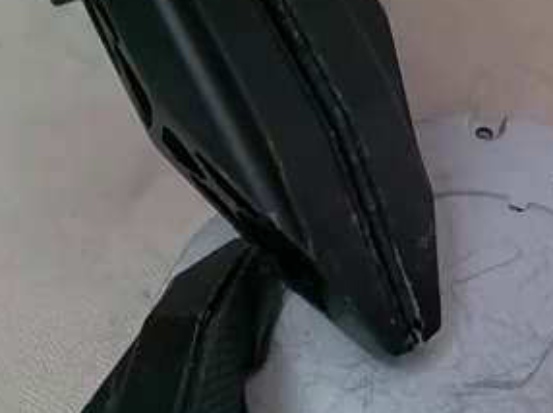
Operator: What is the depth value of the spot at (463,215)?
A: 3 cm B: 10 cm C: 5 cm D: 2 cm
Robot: B
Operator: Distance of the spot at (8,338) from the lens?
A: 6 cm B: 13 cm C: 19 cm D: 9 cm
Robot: B
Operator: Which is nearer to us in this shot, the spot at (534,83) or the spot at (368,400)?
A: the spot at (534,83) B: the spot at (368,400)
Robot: B
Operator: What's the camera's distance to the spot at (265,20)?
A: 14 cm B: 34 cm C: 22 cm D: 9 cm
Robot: D
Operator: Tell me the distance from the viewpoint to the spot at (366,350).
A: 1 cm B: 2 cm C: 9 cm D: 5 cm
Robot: C
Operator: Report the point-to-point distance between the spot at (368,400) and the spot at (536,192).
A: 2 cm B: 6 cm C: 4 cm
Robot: C
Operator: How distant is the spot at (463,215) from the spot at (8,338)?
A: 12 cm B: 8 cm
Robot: B
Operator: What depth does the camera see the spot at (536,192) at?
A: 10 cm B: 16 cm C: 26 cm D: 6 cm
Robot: A
